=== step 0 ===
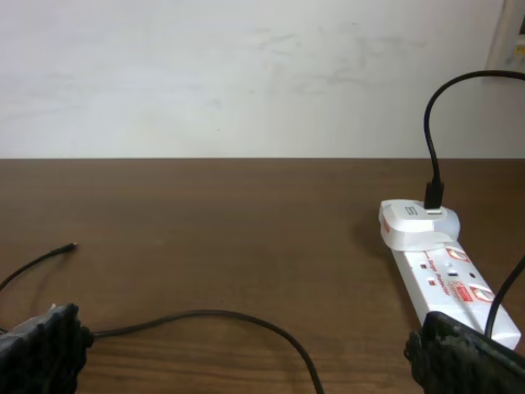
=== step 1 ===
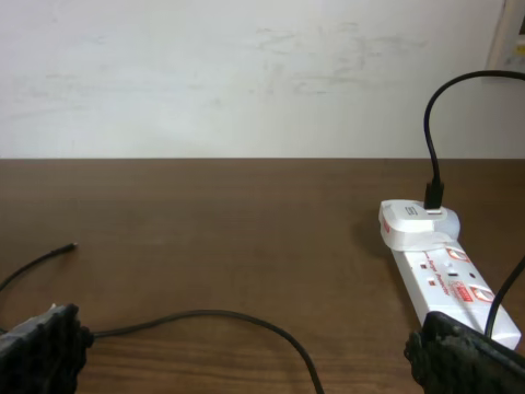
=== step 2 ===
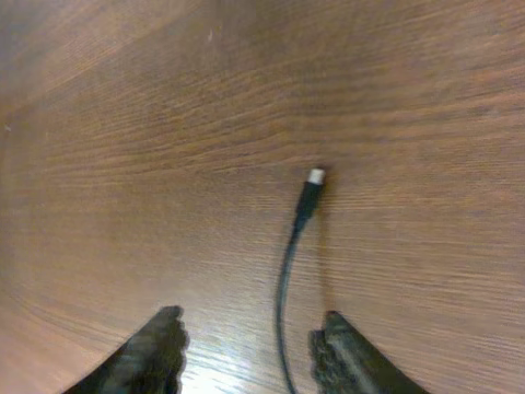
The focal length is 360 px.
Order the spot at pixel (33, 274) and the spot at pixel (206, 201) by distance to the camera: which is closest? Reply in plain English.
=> The spot at pixel (33, 274) and the spot at pixel (206, 201) differ in depth, and the closer of them is the spot at pixel (206, 201).
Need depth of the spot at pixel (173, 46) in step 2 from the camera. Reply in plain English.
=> The distance from the camera to the spot at pixel (173, 46) in step 2 is 245 mm.
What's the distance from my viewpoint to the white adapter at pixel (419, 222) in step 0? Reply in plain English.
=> In camera coordinates, the white adapter at pixel (419, 222) in step 0 has a depth of 348 mm.
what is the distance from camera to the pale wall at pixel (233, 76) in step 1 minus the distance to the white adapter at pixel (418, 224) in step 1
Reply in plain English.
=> Along the viewing axis, the pale wall at pixel (233, 76) in step 1 lies beyond the white adapter at pixel (418, 224) in step 1 by 220 mm.
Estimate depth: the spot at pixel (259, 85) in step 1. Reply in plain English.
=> The scene depth at the spot at pixel (259, 85) in step 1 is 574 mm.
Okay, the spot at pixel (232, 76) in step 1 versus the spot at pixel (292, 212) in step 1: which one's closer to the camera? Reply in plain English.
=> The spot at pixel (232, 76) in step 1 and the spot at pixel (292, 212) in step 1 differ in depth, and the closer of them is the spot at pixel (292, 212) in step 1.
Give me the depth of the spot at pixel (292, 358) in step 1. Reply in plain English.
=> The distance from the camera to the spot at pixel (292, 358) in step 1 is 280 mm.
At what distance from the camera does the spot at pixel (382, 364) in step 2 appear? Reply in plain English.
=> Measured from the camera, the spot at pixel (382, 364) in step 2 is 64 mm away.
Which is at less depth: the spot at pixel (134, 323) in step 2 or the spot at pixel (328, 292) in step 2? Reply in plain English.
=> From the camera's viewpoint, the closer of the spot at pixel (134, 323) in step 2 and the spot at pixel (328, 292) in step 2 is the spot at pixel (328, 292) in step 2.
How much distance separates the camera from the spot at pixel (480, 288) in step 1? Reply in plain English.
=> The image puts the spot at pixel (480, 288) in step 1 at a depth of 312 mm.
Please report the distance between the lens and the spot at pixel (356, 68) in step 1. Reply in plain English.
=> The range from the camera to the spot at pixel (356, 68) in step 1 is 556 mm.
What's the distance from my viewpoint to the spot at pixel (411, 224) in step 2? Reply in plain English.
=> Along the camera's viewing axis, the spot at pixel (411, 224) in step 2 is 162 mm out.
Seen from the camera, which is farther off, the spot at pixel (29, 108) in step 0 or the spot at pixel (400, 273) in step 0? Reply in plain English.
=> Comparing the spot at pixel (29, 108) in step 0 with the spot at pixel (400, 273) in step 0, the object at greater depth is the spot at pixel (29, 108) in step 0.
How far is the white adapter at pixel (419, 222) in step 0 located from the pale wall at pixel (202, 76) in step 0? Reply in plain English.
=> The distance from the white adapter at pixel (419, 222) in step 0 to the pale wall at pixel (202, 76) in step 0 is 398 mm.
